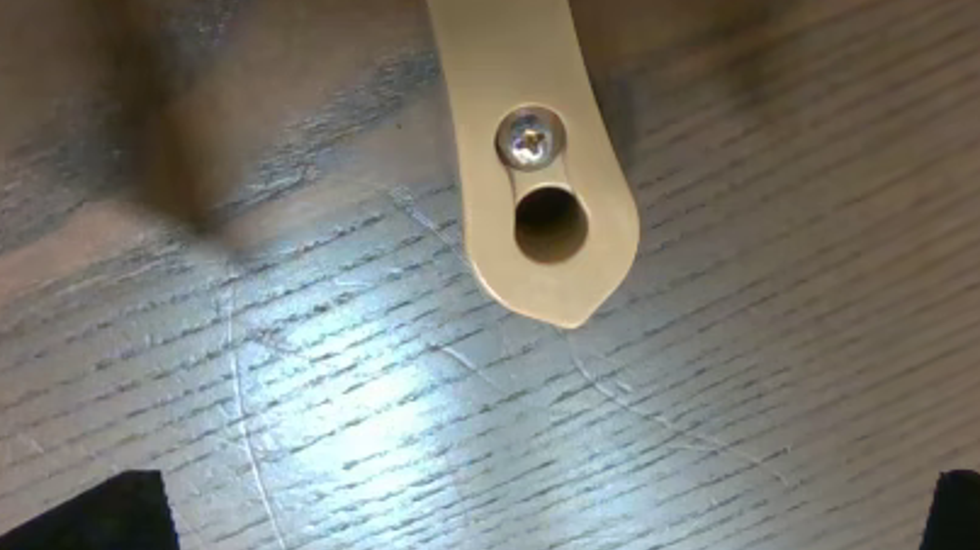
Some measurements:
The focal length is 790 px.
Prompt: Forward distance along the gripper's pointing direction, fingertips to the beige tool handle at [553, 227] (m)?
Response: Around 0.033 m to go.

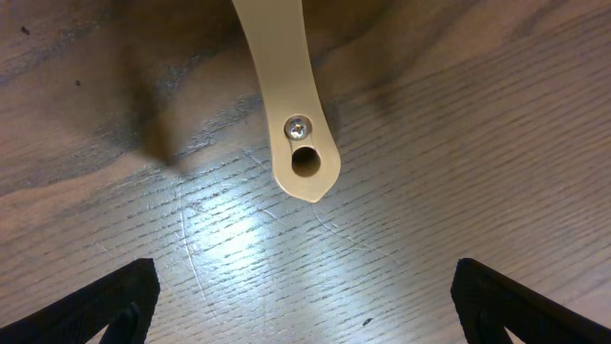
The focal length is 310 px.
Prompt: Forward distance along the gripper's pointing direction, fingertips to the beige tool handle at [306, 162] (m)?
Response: Around 0.033 m to go.

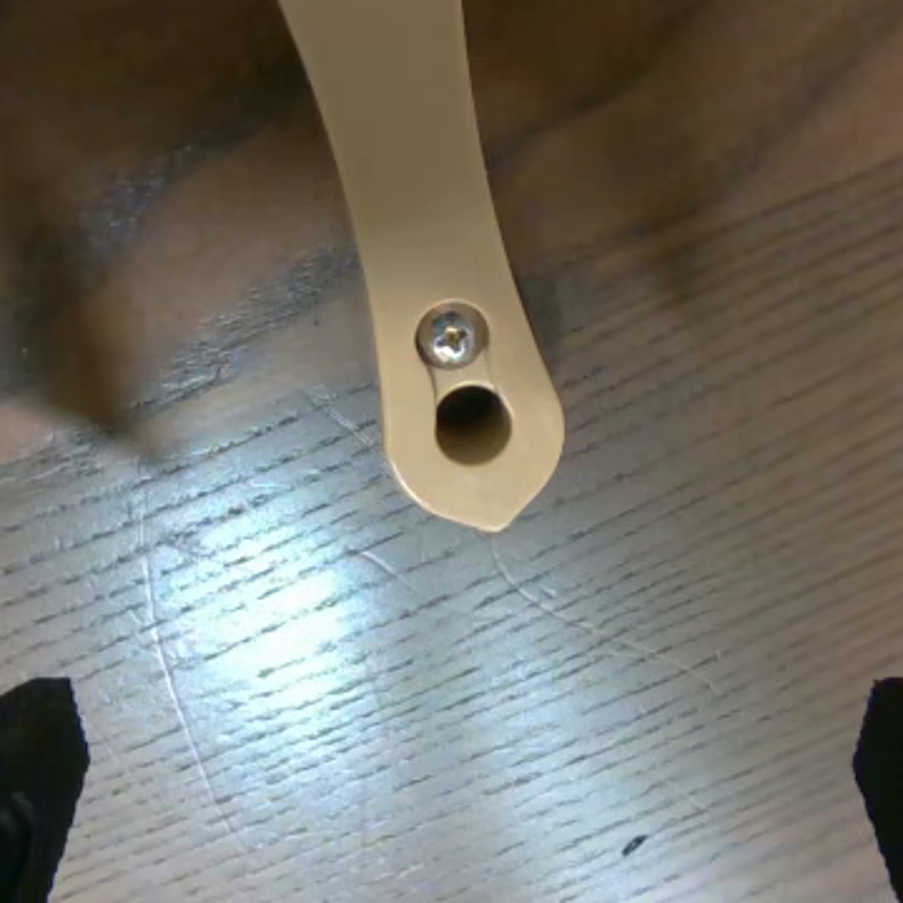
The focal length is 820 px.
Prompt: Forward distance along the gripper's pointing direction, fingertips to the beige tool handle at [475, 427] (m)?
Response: Around 0.033 m to go.

